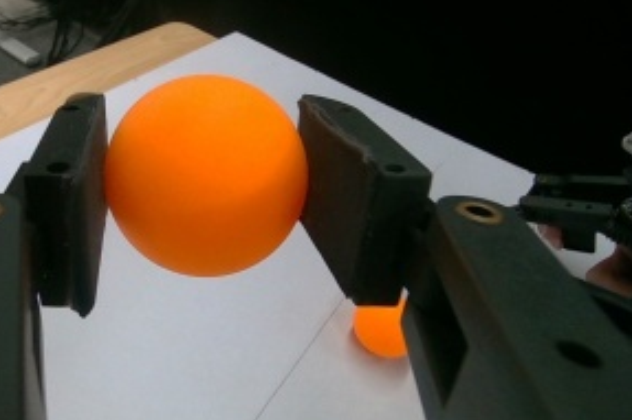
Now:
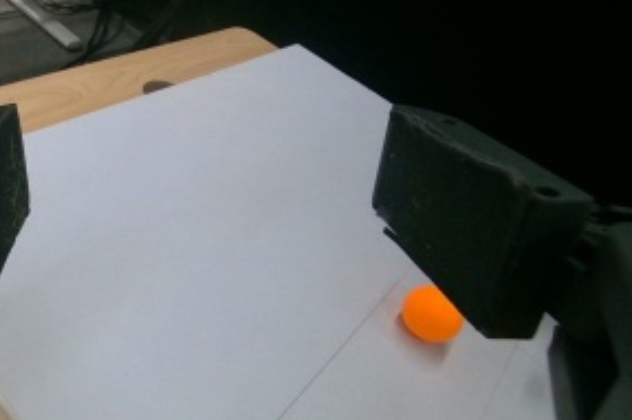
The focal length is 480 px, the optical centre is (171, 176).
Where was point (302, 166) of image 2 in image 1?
hidden
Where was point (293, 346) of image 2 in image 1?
[229, 386]
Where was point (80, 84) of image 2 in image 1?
out of view
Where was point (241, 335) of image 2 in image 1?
[165, 383]
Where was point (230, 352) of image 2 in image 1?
[151, 407]
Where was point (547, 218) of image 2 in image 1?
on the gripper
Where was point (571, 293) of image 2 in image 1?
on the gripper
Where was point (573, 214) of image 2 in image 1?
on the gripper
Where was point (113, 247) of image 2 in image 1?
hidden
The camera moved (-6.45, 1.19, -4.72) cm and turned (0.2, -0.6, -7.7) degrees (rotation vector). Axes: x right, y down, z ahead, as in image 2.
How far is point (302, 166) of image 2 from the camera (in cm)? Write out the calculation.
In image 1: hidden, so can't triangulate
Estimated depth: about 48.8 cm
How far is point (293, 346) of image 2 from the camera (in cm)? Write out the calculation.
In image 1: (229, 386)
Lens distortion: small
With the camera's turn undone = (229, 386) rotated by (-0.2, 0.6, 7.7) degrees = (205, 394)
Disparity in x = 205 - 293 = -88 px
Pixels from centre = 205 - 171 = 34 px
Depth = (focal length * move right - pixels from centre * move ahead) / disparity = (480 * (-6.45) - 34 * (-4.72)) / (-88) = (-3096 - (-160.48)) / (-88) = -2935.52 / (-88) = 33.4 cm
